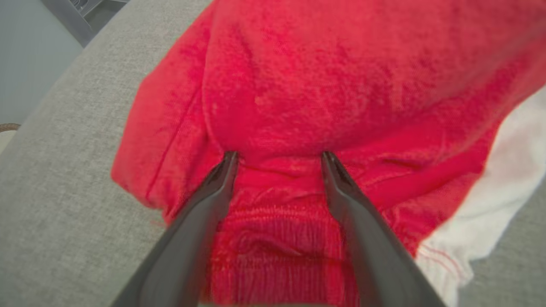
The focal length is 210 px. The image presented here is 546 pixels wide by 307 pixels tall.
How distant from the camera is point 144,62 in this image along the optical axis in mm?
134

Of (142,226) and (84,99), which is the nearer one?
(142,226)

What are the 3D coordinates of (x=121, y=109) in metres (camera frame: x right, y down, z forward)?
(-0.088, -0.022, 0.119)

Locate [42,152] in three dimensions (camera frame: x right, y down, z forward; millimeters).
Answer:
(-133, 4, 113)

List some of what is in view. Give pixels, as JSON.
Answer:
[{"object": "garment", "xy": [341, 85]}]

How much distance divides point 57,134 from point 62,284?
85 mm

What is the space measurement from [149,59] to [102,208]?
9.5cm

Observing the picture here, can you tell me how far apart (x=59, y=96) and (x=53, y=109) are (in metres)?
0.011

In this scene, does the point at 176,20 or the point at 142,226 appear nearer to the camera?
the point at 142,226

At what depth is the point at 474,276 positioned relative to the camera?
79 mm

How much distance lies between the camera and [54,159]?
11.0 cm

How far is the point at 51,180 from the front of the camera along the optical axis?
0.343 ft

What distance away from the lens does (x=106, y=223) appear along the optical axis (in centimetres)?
9.3

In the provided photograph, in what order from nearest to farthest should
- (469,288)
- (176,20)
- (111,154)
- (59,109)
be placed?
(469,288), (111,154), (59,109), (176,20)

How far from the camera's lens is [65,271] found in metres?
0.085

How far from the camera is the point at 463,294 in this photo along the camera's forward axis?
7.5 centimetres

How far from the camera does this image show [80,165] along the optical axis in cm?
10.6

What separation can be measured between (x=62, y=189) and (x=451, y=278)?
18.1cm
